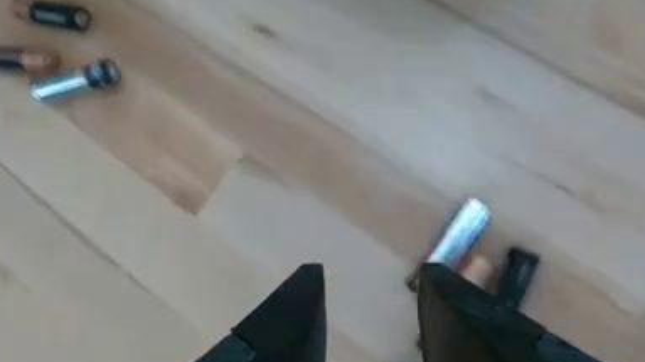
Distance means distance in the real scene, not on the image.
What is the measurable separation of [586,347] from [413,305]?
0.07 m

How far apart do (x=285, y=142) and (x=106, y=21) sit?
0.449 ft

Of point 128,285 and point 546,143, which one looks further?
point 128,285

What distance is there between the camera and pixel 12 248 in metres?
0.30

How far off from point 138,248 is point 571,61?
0.759ft

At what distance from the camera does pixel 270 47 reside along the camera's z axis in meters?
0.29

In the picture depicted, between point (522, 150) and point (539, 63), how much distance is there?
43 mm

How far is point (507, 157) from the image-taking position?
0.25 meters

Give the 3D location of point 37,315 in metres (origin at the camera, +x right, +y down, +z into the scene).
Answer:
(-0.154, 0.073, 0.293)

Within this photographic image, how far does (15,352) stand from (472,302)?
11.38 inches

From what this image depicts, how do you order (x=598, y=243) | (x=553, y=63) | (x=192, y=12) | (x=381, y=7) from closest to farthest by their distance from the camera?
(x=598, y=243)
(x=553, y=63)
(x=381, y=7)
(x=192, y=12)

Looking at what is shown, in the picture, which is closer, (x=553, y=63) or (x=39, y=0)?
(x=553, y=63)

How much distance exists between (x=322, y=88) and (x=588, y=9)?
0.425 ft

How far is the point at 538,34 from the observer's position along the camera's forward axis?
26.0 centimetres

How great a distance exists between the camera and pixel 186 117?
0.30m

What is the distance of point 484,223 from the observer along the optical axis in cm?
24.2

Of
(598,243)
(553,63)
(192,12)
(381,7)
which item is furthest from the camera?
(192,12)

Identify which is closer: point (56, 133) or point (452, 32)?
point (452, 32)

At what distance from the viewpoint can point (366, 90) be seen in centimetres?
27.5

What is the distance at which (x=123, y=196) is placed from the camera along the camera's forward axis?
0.968ft

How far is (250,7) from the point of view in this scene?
0.986ft

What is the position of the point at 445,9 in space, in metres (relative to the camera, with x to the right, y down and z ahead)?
(0.060, -0.084, 0.274)

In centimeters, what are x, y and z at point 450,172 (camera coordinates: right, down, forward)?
(5.9, -0.4, 25.7)
